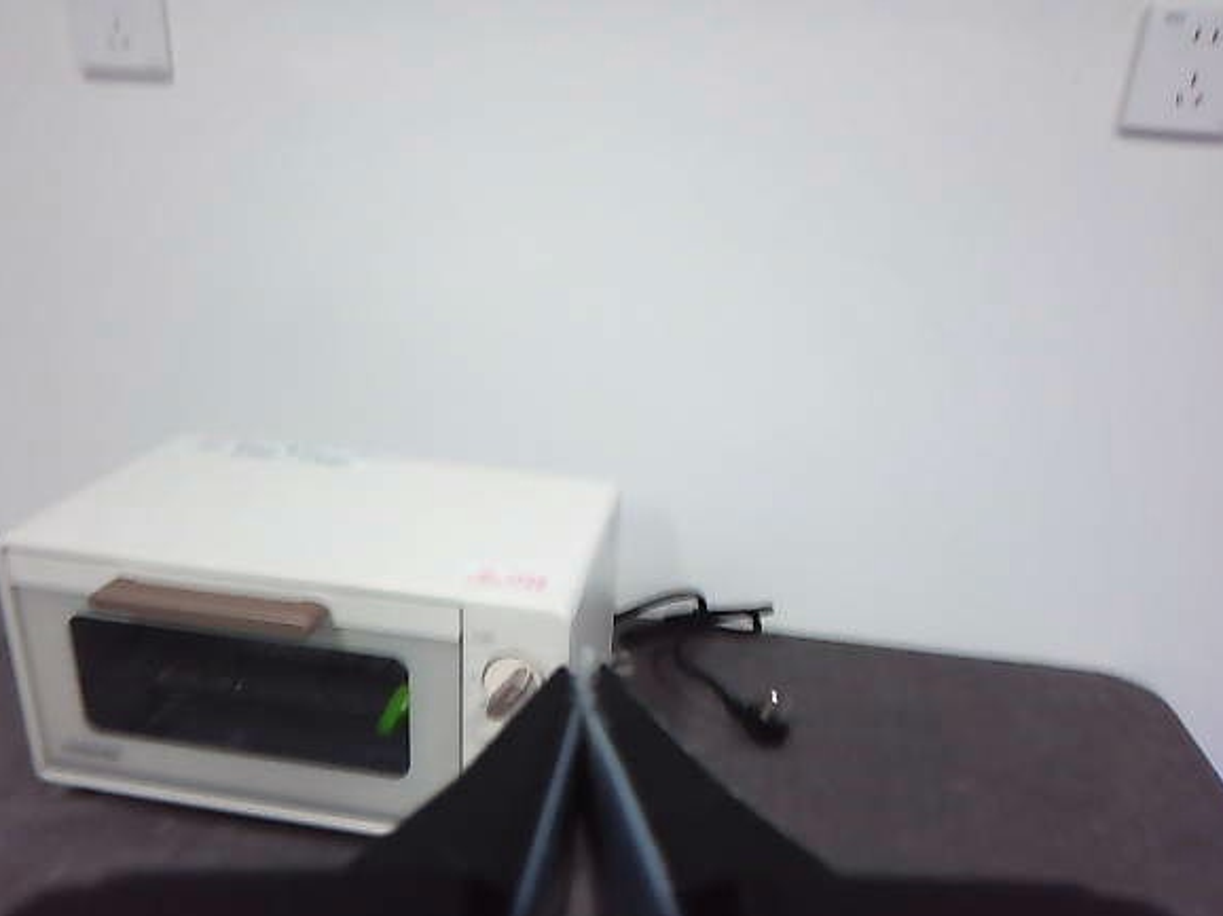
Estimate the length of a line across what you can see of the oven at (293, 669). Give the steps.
Actual span ≈ 26.2 cm
Opposite edges: (279, 820), (314, 458)
Apparent span = sqrt((314 - 279)^2 + (820 - 458)^2) = 364 px
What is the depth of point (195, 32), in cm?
80.6
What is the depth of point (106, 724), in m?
0.631
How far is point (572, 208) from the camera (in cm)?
81.2
